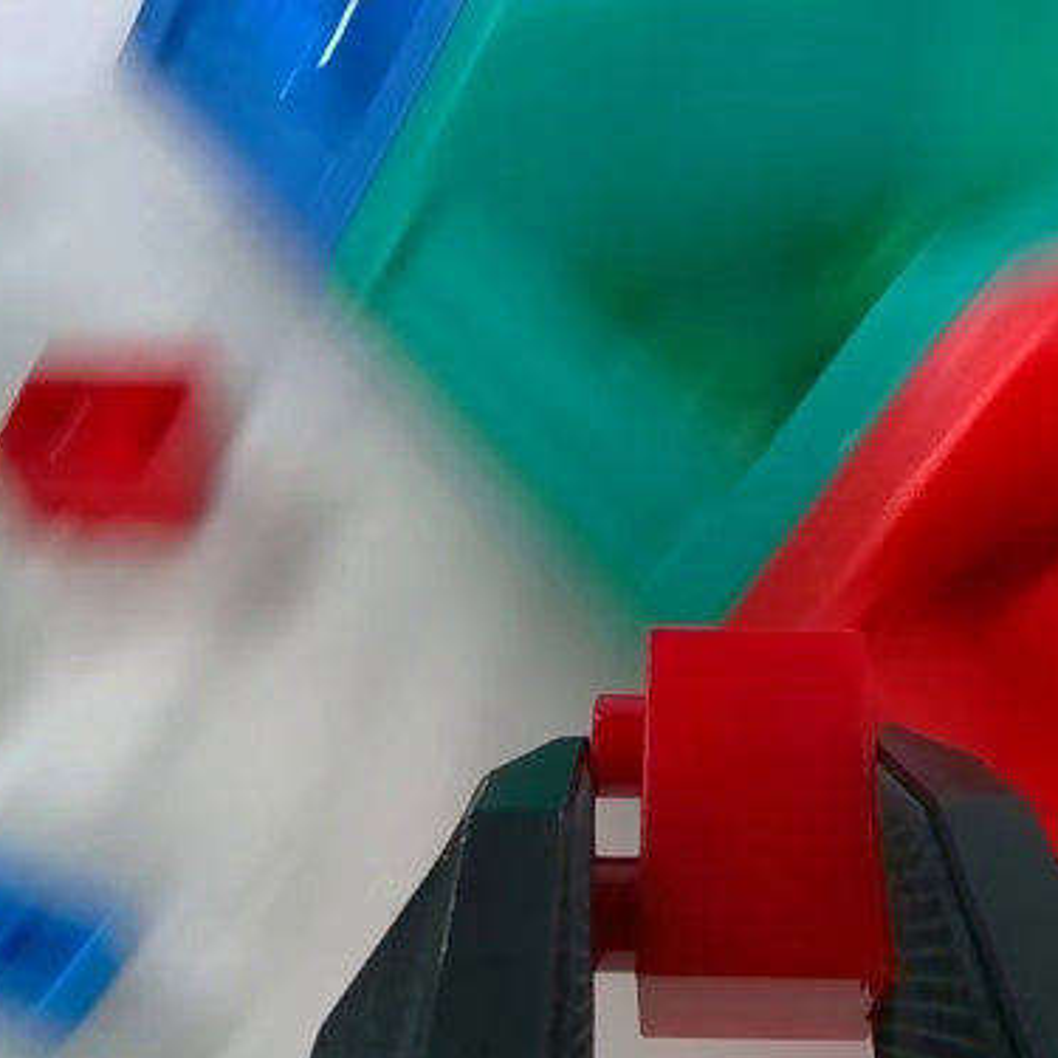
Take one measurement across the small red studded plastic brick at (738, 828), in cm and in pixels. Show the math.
True size ≈ 3.4 cm
Edges: (733, 628), (744, 1037)
Size in the image = √((744 - 733)² + (1037 - 628)²) = 409 px
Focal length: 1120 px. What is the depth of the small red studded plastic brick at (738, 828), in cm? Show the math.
Depth = focal length · true size / size in the image = 1120 · 3.4 / 409 = 9.3 cm
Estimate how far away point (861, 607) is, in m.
0.151
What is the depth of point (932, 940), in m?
0.072
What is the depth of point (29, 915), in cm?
14.8
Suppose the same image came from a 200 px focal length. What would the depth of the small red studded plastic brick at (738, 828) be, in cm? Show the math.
Depth = focal length · true size / size in the image = 200 · 3.4 / 409 = 1.7 cm
